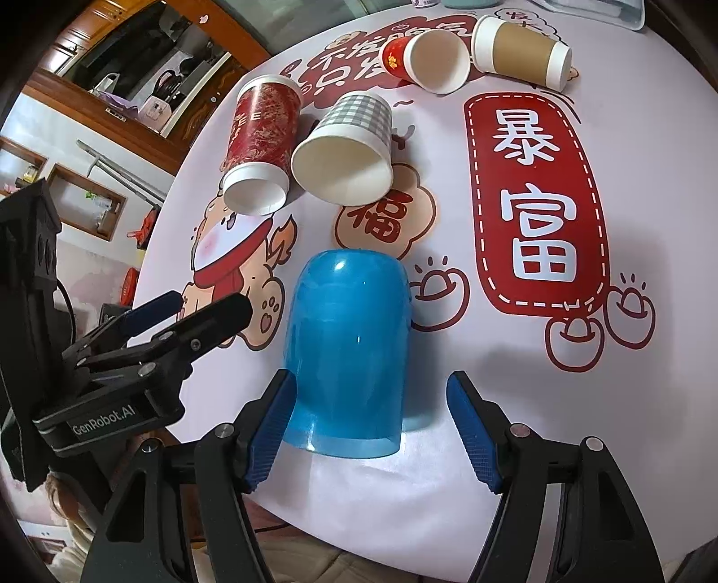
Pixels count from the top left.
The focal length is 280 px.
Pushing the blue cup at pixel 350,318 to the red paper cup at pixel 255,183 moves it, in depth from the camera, farther
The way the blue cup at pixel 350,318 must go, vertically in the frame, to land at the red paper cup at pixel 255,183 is up.
